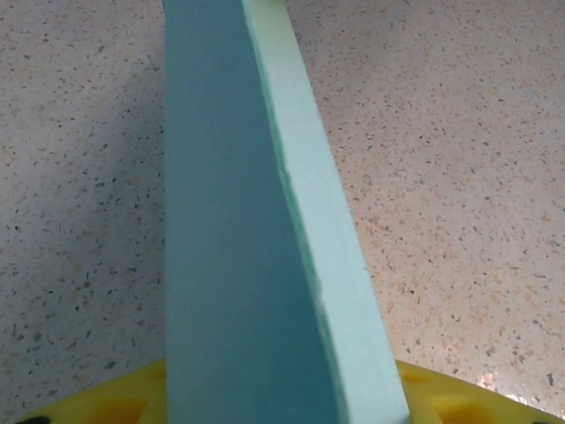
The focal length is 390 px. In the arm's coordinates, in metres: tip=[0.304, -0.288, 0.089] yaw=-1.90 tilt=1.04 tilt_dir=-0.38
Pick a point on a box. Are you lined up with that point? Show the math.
Box: at (254, 279)
Spot straight below the gripper: (288, 379)
Error right in the picture ≈ -0.009 m
Error up in the picture ≈ 0.008 m
Picture right, in the arm's axes = (cos(yaw), sin(yaw)) = (cos(-1.90), sin(-1.90)) = (-0.323, -0.946)
Picture up, in the arm's axes = (-sin(yaw), cos(yaw)) = (0.946, -0.323)
Move = error right × picture right + error up × picture up = -0.009 × (-0.323, -0.946) + 0.008 × (0.946, -0.323) = (0.010, 0.006) m
New position = tip + move = (0.304, -0.288) + (0.010, 0.006) = (0.314, -0.282) m
Distance to move = √(0.010² + 0.006²) = 0.012 m
Lined up (within 0.02 m)? 0.012 < 0.02, so yes
